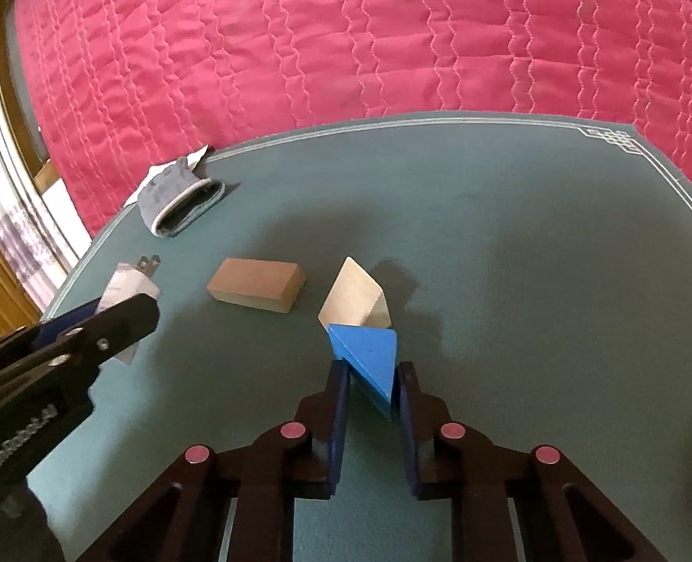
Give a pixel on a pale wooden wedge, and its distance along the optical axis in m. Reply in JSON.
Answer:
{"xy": [350, 294], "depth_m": 0.142}

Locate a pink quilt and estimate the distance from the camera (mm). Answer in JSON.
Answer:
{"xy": [369, 33], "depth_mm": 302}

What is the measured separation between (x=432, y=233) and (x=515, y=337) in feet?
0.290

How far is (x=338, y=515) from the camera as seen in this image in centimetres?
9.6

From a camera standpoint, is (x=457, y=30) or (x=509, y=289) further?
(x=457, y=30)

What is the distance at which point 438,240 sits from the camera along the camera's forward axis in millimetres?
187

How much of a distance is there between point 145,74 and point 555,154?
1.960 feet

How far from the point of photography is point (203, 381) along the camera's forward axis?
0.506 ft

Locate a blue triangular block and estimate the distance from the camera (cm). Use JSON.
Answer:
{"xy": [366, 350], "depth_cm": 10.8}

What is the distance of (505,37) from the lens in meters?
0.261

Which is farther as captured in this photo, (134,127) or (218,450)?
(134,127)

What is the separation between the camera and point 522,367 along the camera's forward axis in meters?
0.119

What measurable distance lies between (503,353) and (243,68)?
45.8 cm

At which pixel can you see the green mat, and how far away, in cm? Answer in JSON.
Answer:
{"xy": [522, 227], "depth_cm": 17.8}

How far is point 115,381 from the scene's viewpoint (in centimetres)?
16.8

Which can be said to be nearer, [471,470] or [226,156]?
[471,470]

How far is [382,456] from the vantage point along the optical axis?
11.0 centimetres

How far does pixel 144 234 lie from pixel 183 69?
27.5 centimetres

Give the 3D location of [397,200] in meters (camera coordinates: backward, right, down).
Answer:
(-0.227, 0.038, -0.060)

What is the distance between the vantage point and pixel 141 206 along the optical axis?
1.113ft

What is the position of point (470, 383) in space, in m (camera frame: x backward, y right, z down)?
(-0.122, 0.053, 0.044)

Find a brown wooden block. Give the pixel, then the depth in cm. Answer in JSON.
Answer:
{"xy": [256, 284], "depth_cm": 17.6}
